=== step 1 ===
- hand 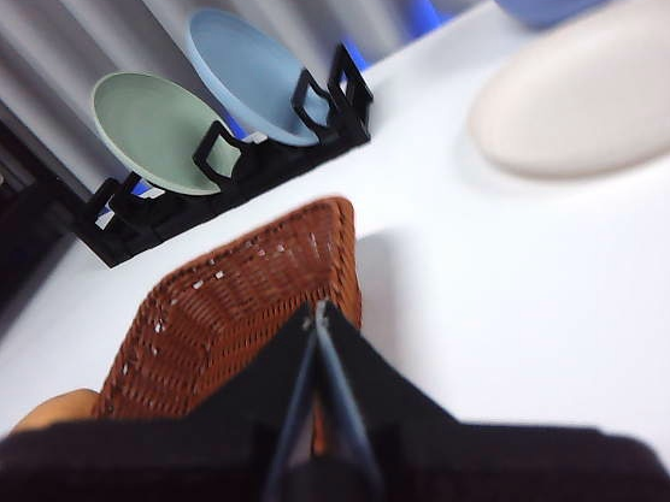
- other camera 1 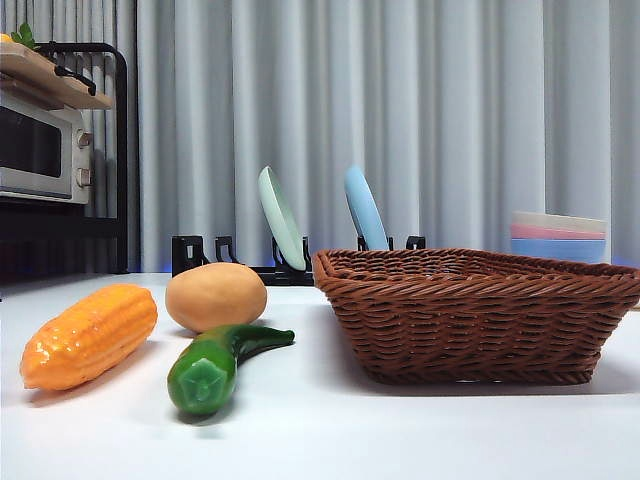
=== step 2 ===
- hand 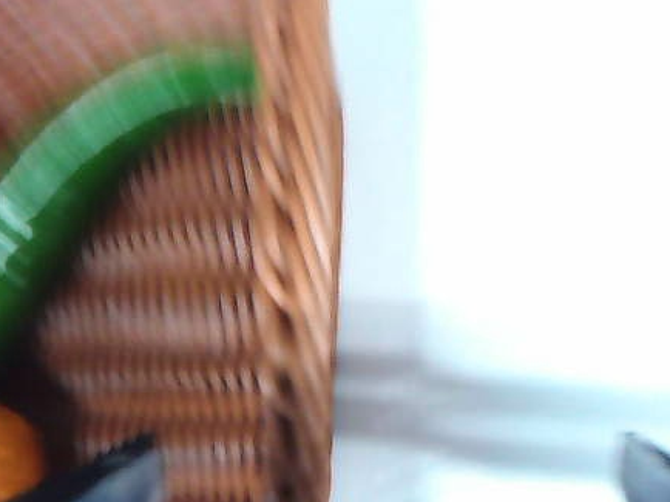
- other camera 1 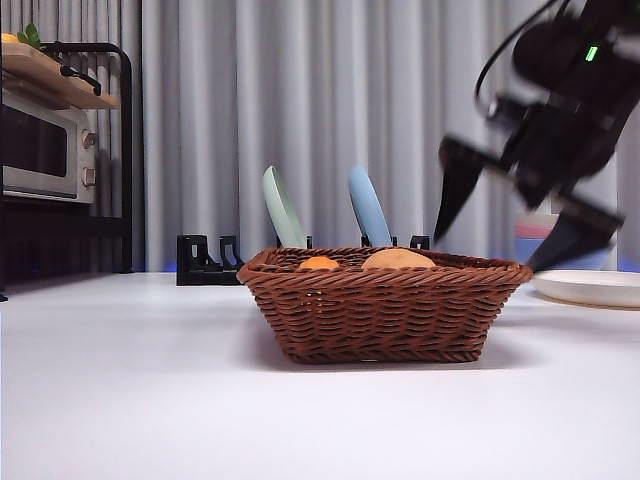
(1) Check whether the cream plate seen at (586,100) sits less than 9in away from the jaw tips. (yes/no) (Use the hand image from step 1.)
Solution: No.
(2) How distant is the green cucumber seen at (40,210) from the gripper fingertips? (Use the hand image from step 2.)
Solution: 5.8in.
